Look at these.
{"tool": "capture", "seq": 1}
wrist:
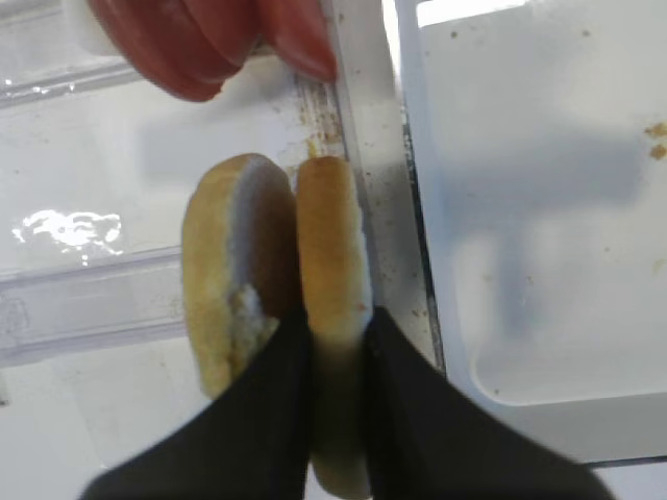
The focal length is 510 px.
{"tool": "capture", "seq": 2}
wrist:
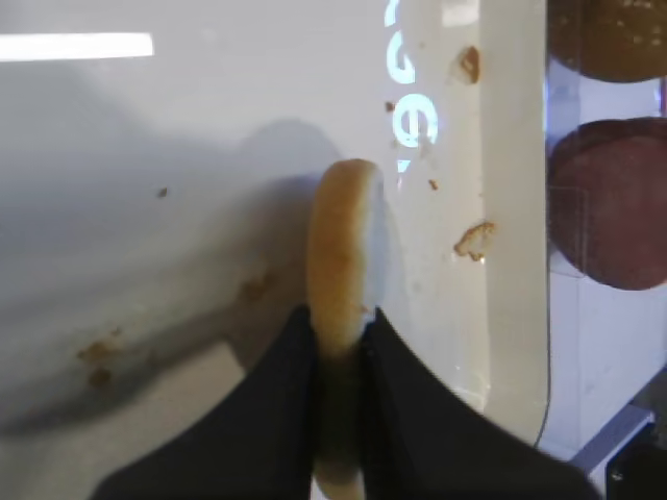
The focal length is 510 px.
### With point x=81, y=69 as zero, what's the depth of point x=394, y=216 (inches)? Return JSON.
{"estimate_in": 2.7}

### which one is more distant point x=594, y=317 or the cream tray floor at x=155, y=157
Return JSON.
{"estimate": "point x=594, y=317"}

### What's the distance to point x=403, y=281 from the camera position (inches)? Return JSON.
{"estimate_in": 7.6}

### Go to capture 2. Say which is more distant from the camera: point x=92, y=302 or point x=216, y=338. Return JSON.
{"estimate": "point x=216, y=338"}

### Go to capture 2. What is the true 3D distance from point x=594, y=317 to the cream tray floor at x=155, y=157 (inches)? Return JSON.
{"estimate_in": 11.7}

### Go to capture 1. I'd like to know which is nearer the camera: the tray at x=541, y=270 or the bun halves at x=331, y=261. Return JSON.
{"estimate": "bun halves"}

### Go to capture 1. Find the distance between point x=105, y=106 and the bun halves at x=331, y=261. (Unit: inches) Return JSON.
{"estimate_in": 5.3}

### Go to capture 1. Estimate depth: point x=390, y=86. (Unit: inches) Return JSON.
{"estimate_in": 7.1}

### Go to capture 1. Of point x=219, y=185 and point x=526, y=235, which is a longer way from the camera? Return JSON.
{"estimate": "point x=526, y=235"}

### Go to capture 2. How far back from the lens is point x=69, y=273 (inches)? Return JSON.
{"estimate_in": 4.8}

